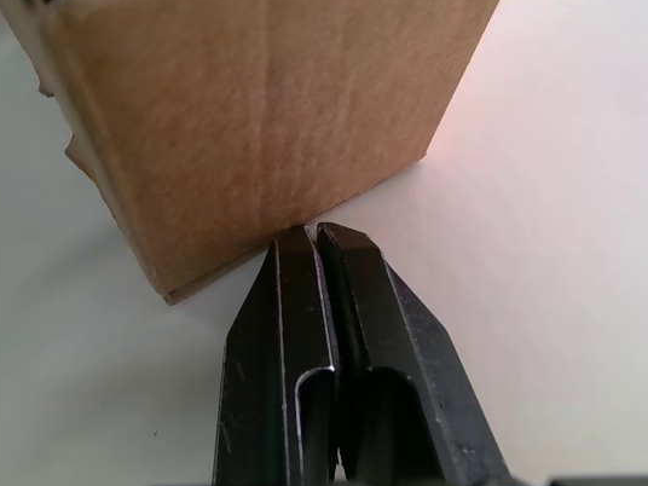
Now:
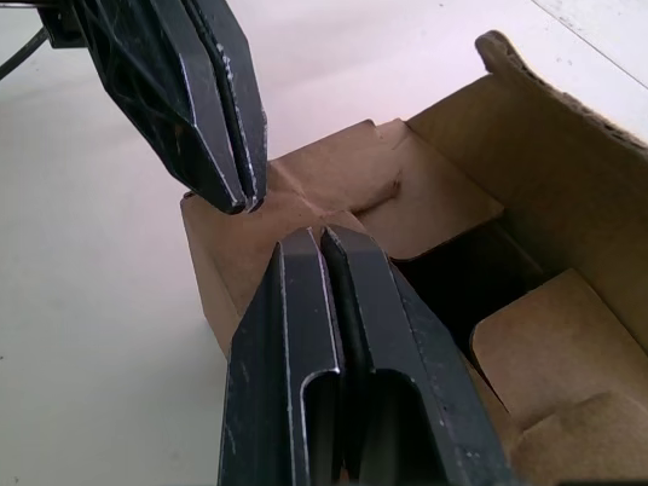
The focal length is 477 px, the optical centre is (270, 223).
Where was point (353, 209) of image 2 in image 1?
moved
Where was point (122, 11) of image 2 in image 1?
moved
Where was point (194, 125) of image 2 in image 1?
moved
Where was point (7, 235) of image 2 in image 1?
out of view
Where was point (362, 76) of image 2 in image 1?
out of view
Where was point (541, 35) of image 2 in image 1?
out of view
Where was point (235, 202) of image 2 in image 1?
moved
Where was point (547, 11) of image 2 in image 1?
out of view
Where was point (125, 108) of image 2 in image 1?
out of view
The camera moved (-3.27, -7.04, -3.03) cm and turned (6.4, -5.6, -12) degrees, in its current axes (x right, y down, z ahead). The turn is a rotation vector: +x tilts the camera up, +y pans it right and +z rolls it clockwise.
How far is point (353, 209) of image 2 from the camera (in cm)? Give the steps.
Same point in image 1: it moved, so can't triangulate
Estimated depth ≈ 11.9 cm
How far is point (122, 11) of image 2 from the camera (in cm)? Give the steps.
Same point in image 1: it moved, so can't triangulate
Estimated depth ≈ 9.8 cm
